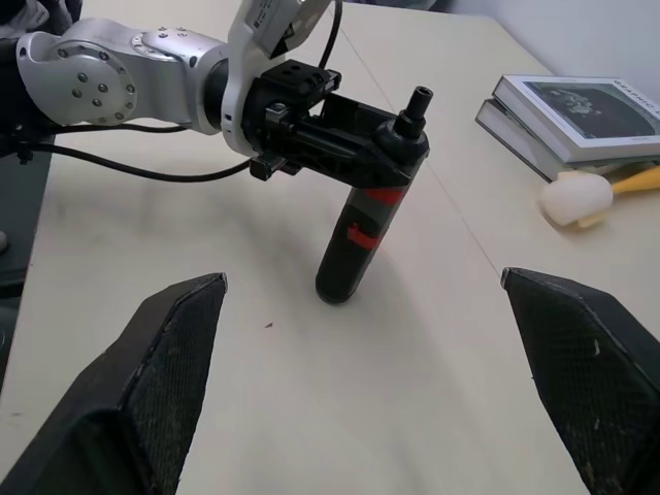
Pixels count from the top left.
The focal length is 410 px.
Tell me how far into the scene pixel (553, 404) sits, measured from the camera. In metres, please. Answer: 0.081 metres, roughly.
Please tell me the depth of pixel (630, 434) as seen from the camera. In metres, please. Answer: Looks like 0.061 metres.
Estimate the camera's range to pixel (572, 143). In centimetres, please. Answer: 42.8 centimetres or so.
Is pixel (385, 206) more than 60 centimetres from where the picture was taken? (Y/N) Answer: N.
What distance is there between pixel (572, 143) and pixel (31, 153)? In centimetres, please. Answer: Close to 49.2 centimetres.
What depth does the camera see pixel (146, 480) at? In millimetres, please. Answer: About 62 millimetres.
